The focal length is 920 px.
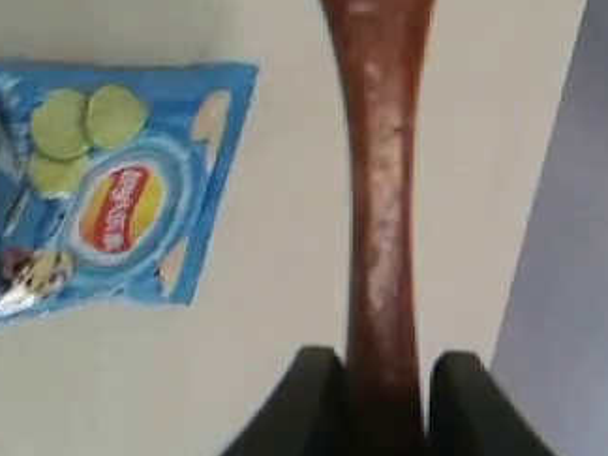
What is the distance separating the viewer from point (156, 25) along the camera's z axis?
15.88 inches

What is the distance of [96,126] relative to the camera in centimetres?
36.6

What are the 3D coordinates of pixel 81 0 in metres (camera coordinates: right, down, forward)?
(-0.090, -0.092, 0.379)

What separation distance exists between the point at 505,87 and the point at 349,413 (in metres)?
0.478

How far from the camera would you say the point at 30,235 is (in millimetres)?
369

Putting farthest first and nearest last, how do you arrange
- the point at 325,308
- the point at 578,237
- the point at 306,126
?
the point at 578,237, the point at 325,308, the point at 306,126

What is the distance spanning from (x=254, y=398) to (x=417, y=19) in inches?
18.96

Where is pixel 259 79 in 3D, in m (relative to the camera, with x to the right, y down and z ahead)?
(-0.021, -0.072, 0.449)

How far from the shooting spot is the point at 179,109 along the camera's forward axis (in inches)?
15.54

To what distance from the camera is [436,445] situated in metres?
0.104

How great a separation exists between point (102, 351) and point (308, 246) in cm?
12.5

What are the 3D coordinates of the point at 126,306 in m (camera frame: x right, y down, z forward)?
(-0.088, 0.039, 0.471)

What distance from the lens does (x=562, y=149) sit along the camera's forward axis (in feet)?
3.046

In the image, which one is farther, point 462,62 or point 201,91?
point 462,62

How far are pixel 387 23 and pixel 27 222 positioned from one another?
0.293 metres

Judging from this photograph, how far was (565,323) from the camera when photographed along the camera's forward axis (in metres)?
0.978

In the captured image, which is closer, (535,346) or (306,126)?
(306,126)

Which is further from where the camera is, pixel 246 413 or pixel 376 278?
pixel 246 413

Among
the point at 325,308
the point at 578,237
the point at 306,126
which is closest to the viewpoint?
the point at 306,126

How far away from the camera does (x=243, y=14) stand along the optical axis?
0.425 meters

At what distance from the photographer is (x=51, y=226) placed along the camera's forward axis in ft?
1.219

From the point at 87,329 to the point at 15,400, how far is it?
0.046 m

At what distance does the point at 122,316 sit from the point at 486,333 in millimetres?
305
